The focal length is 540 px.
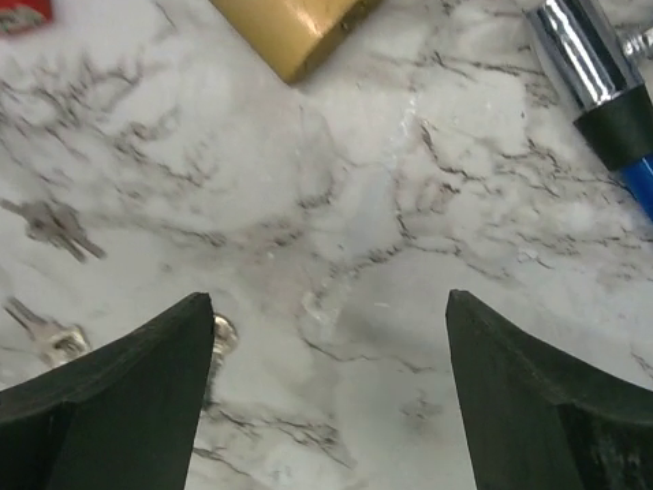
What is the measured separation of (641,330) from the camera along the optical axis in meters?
0.19

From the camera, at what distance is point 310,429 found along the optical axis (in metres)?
0.23

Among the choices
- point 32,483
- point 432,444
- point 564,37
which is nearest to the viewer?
point 32,483

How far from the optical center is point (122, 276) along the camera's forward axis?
250mm

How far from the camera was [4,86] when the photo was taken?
26.2 centimetres

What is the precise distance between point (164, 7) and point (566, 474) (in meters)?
0.24

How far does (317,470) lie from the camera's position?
0.751 feet

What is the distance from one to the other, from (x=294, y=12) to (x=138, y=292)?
140 millimetres

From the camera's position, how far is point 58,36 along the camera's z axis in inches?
9.87

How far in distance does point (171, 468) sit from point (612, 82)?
0.17 m

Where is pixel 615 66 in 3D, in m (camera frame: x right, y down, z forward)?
(0.092, -0.057, 0.164)

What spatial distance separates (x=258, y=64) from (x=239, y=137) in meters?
0.03

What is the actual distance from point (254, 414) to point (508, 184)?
0.470 ft

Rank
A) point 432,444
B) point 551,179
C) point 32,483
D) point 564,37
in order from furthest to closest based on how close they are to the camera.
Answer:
point 432,444 > point 551,179 > point 564,37 > point 32,483

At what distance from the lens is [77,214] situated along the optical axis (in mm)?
255

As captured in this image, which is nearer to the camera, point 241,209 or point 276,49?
point 276,49

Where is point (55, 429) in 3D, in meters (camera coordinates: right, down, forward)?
(-0.035, 0.024, 0.072)

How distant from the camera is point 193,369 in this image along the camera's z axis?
0.13 meters

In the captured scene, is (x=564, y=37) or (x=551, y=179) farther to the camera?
(x=551, y=179)

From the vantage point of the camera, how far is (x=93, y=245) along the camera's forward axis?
0.25 metres

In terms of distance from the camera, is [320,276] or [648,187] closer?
[648,187]

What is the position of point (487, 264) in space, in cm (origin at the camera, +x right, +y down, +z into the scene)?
(6.1, 0.7, 20.2)

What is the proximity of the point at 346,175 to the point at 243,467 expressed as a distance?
0.14 metres
